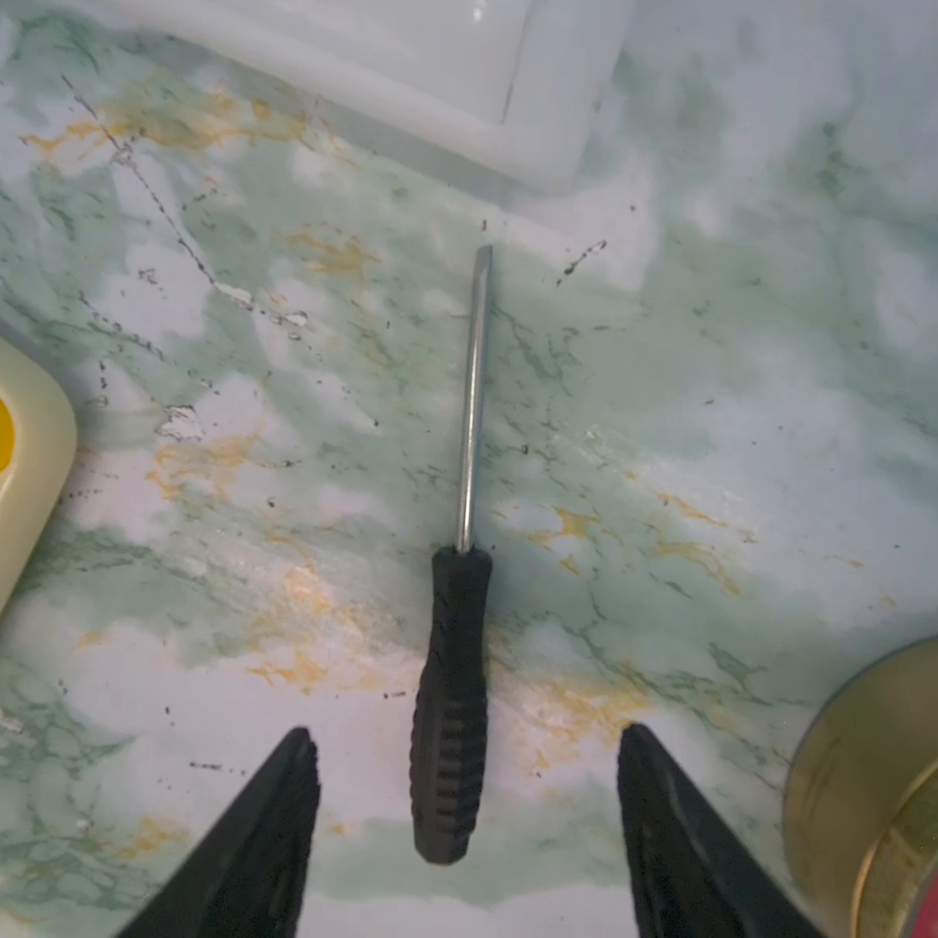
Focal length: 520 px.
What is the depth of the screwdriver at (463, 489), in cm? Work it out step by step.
True span ≈ 14.5 cm
Edge pixels: (441, 864), (477, 252)
Span in the image = √((477 - 441)² + (864 - 252)²) = 613 px
Depth = focal length × true span / span in the image = 520 × 14.5 / 613 = 12.3 cm
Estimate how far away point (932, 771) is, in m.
0.11
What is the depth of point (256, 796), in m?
0.07
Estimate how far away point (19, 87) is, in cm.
13.3
